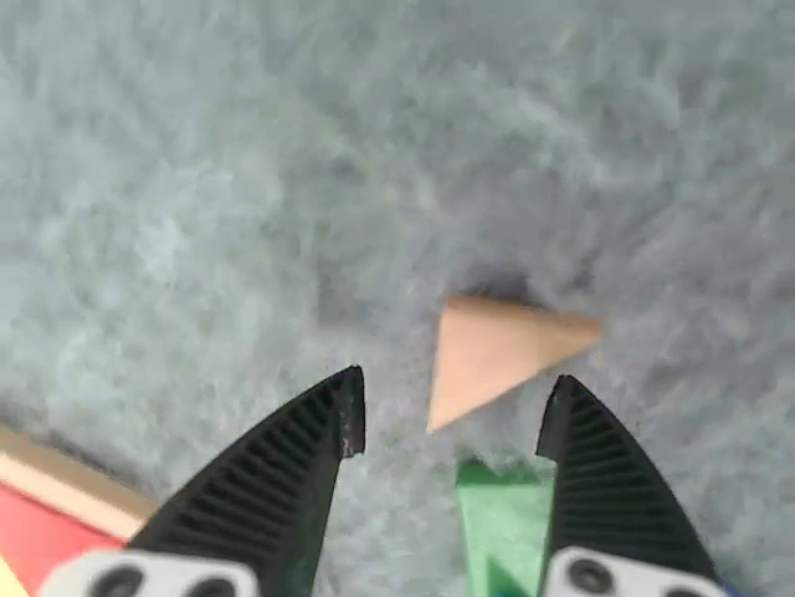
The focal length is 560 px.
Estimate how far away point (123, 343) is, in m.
0.15
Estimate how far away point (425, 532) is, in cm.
15.6
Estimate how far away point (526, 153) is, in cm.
11.9
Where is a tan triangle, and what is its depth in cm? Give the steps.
Position in the image: (495, 345)
Opposite edges: (470, 297), (517, 384)
Apparent size = √((517 - 470)² + (384 - 297)²) = 99 px
Physical size ≈ 2.2 cm
Distance from the camera = focal length × physical size / apparent size = 560 × 2.2 / 99 = 12.4 cm
